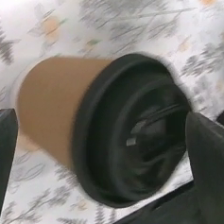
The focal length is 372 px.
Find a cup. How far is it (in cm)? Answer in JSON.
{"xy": [56, 105], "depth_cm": 20.8}
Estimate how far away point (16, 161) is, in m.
0.272
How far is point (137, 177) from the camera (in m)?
0.201
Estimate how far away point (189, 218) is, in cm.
47.2
